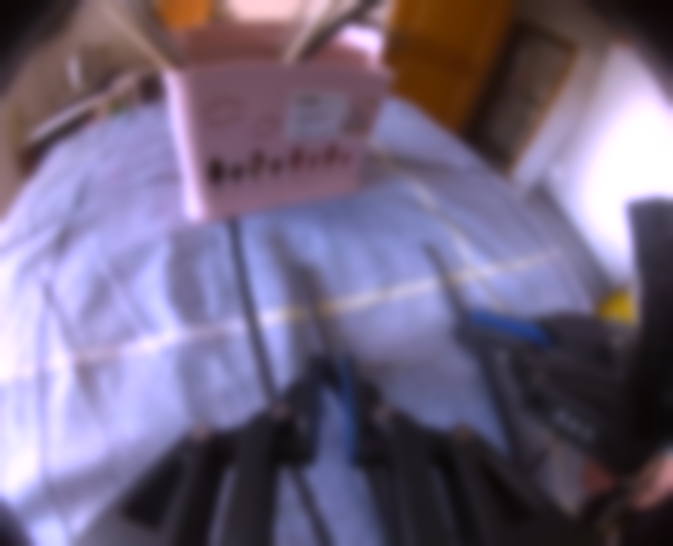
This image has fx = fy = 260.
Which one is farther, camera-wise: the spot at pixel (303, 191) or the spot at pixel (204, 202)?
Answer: the spot at pixel (303, 191)
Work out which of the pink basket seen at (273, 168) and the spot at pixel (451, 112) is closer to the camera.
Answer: the pink basket seen at (273, 168)
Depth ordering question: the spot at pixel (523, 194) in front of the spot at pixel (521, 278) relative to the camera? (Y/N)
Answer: N
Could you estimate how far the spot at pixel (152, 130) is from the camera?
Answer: ~22.5 centimeters
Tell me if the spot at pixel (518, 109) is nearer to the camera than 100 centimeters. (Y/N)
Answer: N
